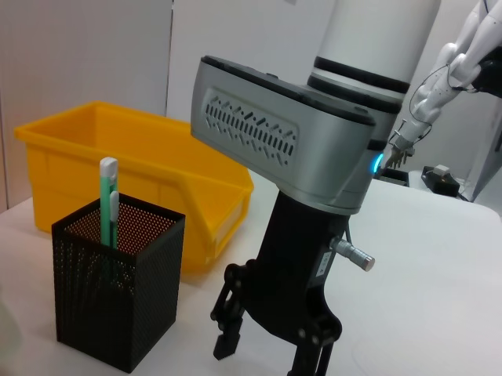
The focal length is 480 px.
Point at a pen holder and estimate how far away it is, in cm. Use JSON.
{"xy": [118, 294], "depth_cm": 34.5}
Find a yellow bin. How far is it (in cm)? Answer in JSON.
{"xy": [168, 170], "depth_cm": 43.5}
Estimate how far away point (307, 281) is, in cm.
28.8
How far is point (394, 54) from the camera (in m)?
0.244
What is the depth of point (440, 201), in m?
0.758
